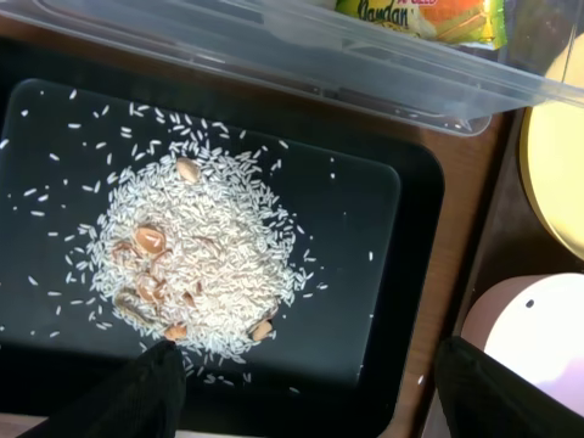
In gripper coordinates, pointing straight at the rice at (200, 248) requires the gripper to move down.
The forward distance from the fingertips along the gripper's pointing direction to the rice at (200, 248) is 14.4 centimetres.
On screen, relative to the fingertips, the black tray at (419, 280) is higher.
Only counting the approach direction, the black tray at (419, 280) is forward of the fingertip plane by 13.3 centimetres.
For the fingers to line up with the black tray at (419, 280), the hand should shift 7.1 centimetres to the right.
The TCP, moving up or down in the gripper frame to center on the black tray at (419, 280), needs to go 7.0 centimetres down.
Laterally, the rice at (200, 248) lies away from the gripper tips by 6.6 centimetres to the left.
